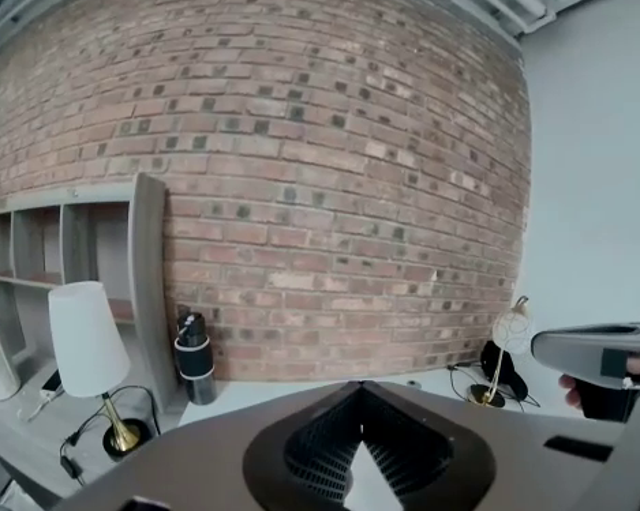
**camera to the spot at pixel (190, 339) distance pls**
0.447m

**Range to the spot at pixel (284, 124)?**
0.537m

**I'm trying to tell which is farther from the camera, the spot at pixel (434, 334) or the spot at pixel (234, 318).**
the spot at pixel (434, 334)

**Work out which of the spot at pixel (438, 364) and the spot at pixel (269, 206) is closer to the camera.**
the spot at pixel (269, 206)

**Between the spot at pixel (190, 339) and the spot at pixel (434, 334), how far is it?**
0.789m

